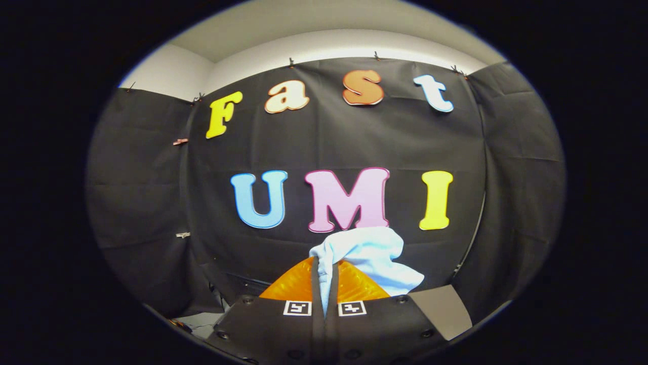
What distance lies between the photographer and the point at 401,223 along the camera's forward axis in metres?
0.64

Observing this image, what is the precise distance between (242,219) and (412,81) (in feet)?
3.91

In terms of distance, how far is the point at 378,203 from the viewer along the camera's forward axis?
2.130 feet

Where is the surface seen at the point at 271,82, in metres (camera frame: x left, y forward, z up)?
(0.326, 0.708, 0.694)

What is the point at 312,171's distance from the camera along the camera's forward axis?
0.69 m

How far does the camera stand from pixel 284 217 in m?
0.71

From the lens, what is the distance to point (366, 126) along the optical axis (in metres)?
0.65

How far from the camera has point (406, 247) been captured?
2.070 feet

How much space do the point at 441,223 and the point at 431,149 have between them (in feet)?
1.25

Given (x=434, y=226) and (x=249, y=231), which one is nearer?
(x=434, y=226)

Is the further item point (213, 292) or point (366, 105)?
point (213, 292)

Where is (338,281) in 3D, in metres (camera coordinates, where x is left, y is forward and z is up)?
(-0.007, 0.097, -0.071)

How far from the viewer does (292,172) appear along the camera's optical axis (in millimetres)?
700

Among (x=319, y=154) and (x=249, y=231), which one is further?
(x=249, y=231)

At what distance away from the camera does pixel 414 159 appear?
0.62m

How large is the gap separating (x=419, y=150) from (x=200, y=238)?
1369mm

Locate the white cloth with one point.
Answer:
(367, 253)

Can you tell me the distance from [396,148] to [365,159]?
0.473ft
